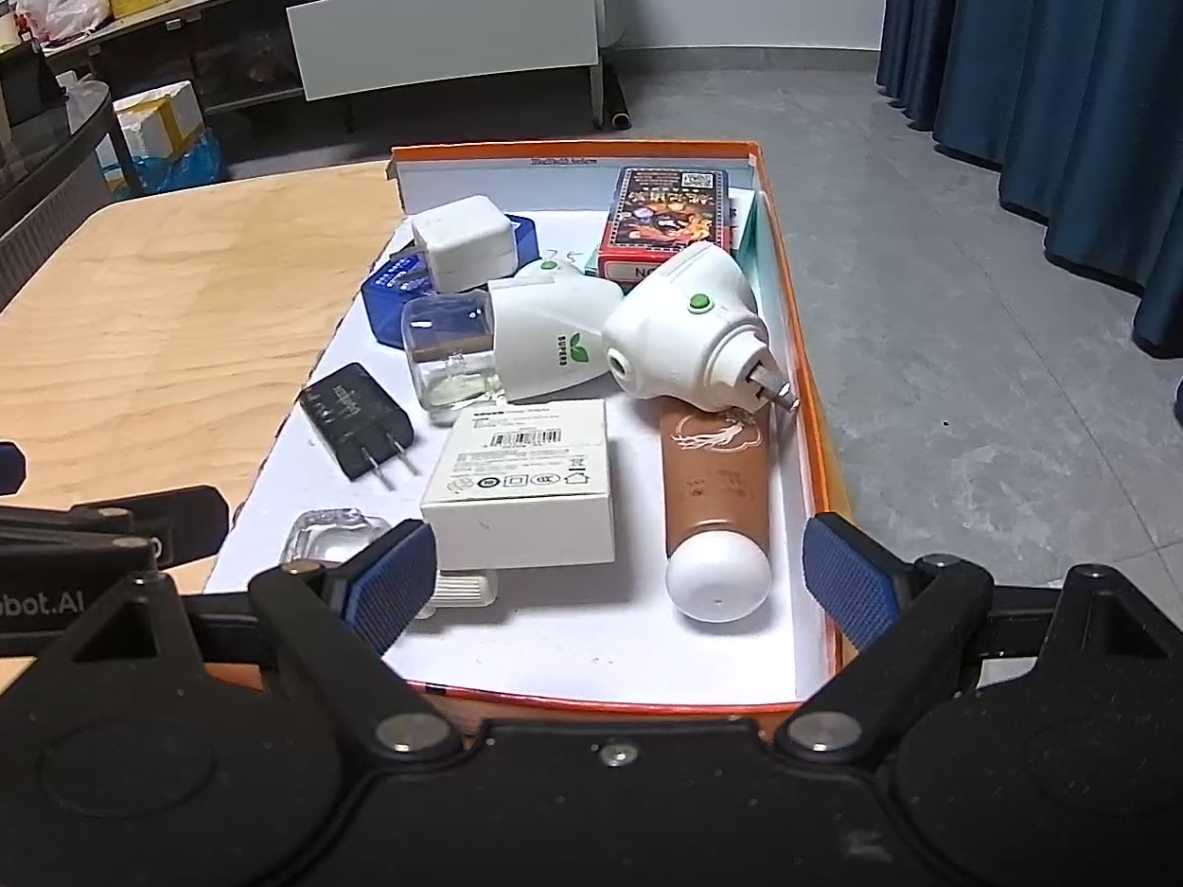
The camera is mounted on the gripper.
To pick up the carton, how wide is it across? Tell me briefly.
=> The real width of the carton is roughly 0.059 m.
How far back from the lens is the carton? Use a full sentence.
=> The distance between the camera and the carton comes out to 0.210 m.
